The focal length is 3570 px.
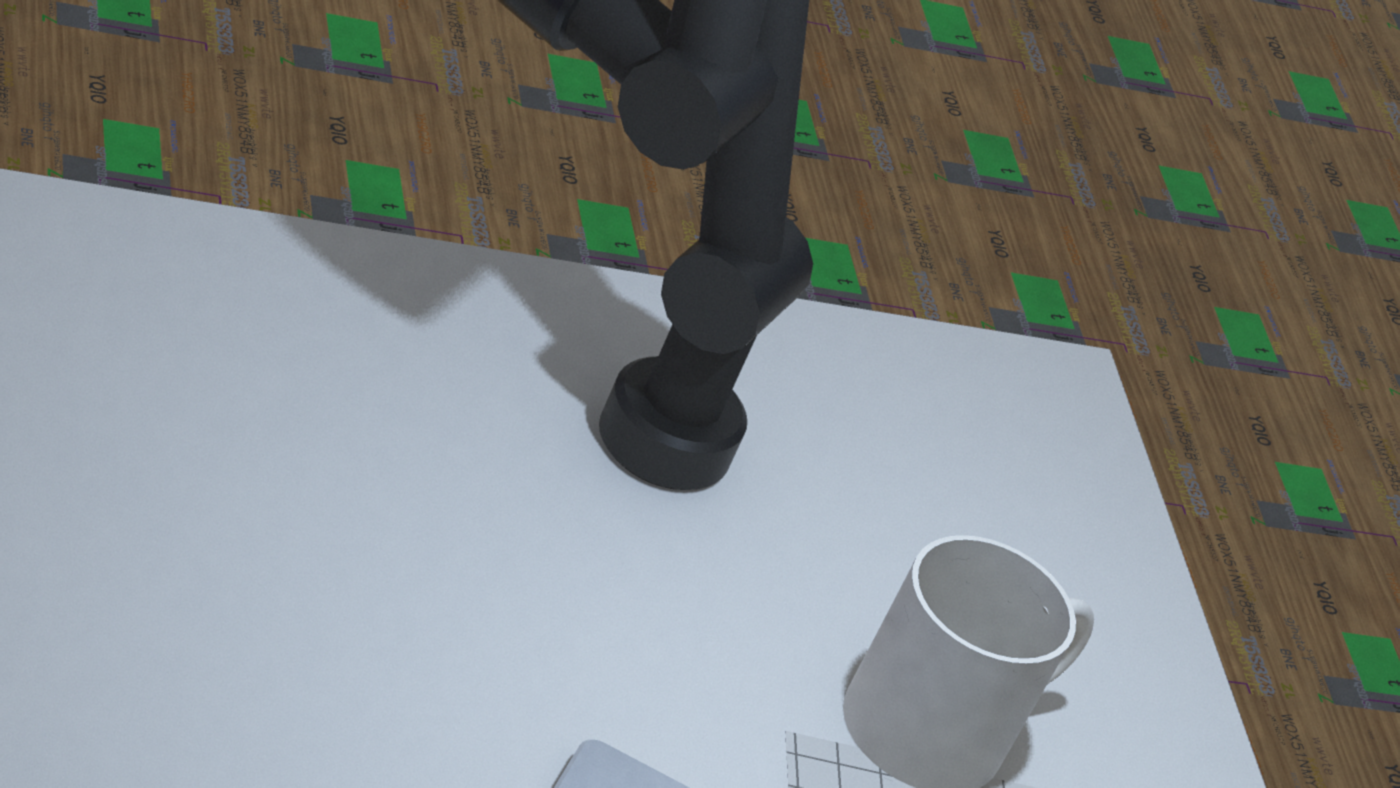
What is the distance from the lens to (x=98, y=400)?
178.7cm

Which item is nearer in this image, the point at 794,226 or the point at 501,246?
the point at 794,226

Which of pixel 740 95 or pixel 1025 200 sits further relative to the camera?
pixel 1025 200

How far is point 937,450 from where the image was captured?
1.99 m

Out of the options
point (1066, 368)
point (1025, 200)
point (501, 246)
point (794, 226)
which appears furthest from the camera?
point (1025, 200)

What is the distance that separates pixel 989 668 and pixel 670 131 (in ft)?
0.99

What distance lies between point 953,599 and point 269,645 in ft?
1.15

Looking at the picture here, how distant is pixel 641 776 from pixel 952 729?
16.0 cm

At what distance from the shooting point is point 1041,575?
1.78m

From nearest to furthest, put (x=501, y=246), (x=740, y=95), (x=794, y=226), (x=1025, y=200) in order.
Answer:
(x=740, y=95) → (x=794, y=226) → (x=501, y=246) → (x=1025, y=200)

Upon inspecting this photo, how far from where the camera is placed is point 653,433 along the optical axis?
6.106 feet

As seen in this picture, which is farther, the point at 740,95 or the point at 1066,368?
the point at 1066,368

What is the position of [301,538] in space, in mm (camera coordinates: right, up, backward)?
(-197, -71, -1762)

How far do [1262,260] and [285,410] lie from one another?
2027 mm

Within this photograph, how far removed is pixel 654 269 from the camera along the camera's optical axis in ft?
10.92

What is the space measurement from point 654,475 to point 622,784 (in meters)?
0.23

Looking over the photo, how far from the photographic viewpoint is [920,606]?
5.678ft

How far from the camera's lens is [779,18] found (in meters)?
1.73

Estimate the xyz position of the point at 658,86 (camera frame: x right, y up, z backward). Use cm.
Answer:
(-2.0, 14.8, -171.4)

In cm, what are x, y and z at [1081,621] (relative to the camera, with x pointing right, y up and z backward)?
(19.2, -11.5, -180.0)

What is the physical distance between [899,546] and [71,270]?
0.46 metres

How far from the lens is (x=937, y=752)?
1760 mm

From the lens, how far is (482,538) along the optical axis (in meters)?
1.81
